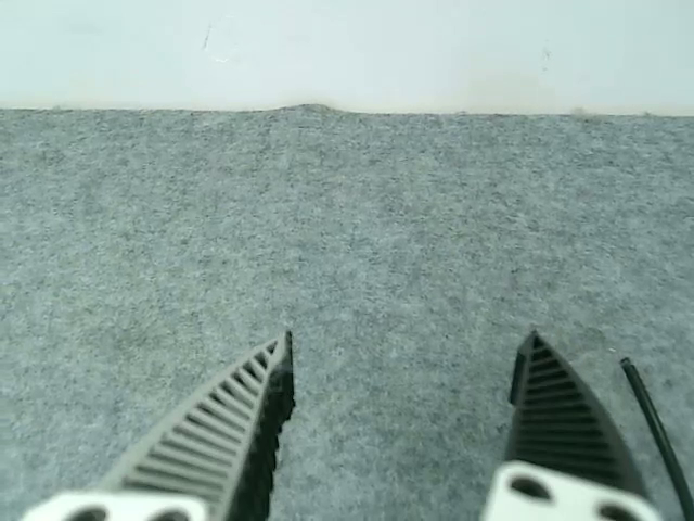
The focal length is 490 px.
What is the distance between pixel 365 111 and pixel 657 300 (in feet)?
0.710

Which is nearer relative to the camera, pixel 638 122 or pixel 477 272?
pixel 477 272

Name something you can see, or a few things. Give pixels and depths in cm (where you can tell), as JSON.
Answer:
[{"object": "pale wall", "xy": [347, 49], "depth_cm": 32.2}, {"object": "black cord", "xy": [651, 424]}]

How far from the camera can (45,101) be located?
352mm

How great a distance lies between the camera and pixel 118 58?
34.2 cm

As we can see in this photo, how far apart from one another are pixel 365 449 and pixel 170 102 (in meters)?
0.282

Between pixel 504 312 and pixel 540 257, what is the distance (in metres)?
0.043

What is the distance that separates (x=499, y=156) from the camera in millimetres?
312

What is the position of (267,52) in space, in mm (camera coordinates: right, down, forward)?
(-51, -140, 329)

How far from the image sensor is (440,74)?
33.0 centimetres

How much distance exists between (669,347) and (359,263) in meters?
0.155

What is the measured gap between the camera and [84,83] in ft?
1.169

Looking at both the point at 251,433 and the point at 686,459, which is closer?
the point at 251,433

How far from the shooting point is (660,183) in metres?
0.300

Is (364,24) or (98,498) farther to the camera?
(364,24)

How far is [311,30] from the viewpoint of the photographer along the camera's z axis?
315mm

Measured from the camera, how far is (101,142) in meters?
0.319

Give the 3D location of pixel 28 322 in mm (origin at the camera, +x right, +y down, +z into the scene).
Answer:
(-154, 30, 240)
